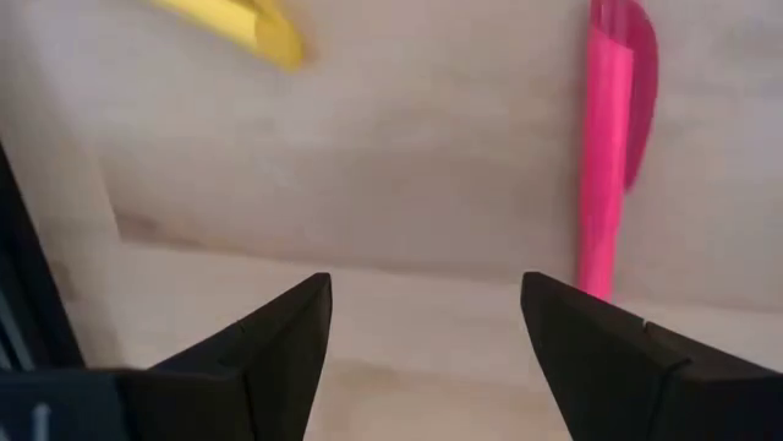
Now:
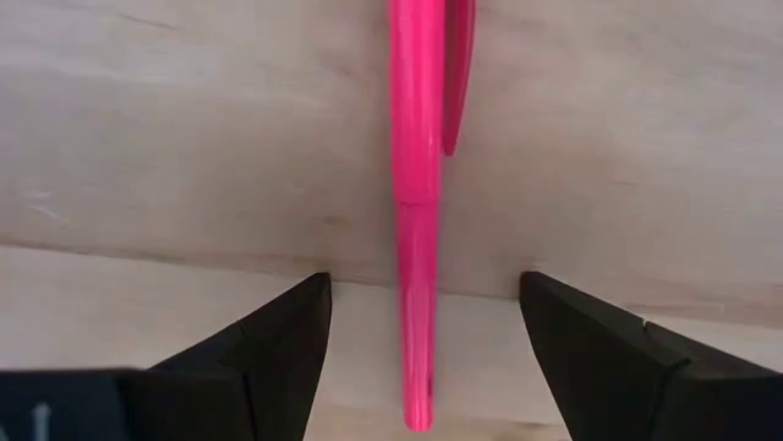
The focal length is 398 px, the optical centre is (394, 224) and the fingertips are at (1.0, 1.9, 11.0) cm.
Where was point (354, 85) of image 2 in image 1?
[553, 143]
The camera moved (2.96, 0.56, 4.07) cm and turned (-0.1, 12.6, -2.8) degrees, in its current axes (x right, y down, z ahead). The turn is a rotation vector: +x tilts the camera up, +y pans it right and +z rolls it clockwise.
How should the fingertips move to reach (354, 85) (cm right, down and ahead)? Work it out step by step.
Same point in image 1: (553, 143)
Lens distortion: small
Corrected for the turn = (553, 143) rotated by (0.1, -12.6, 2.8) degrees = (462, 153)
Shift in x = 462 - 354 = 108 px
Pixels from centre = 462 - 394 = 68 px
Depth = (focal length × move right - pixels from centre × move ahead) / shift = (398 × 2.96 - 68 × 4.07) / 108 = (1178.08 - 276.76) / 108 = 901.32 / 108 = 8.3 cm
Right of the camera = (x - centre x) × depth / focal length = (354 - 394) × 8.3 / 398 = -0.8 cm
Down from the camera = (y - centre y) × depth / focal length = (85 - 224) × 8.3 / 398 = -2.9 cm
From the fingertips = (right, down, depth) - fingertips = (-0.8, -2.9, 8.3) - (1.0, 1.9, 11.0) = (-1.8, -4.8, -2.7) cm
Would the fingertips close on that exact spot? no
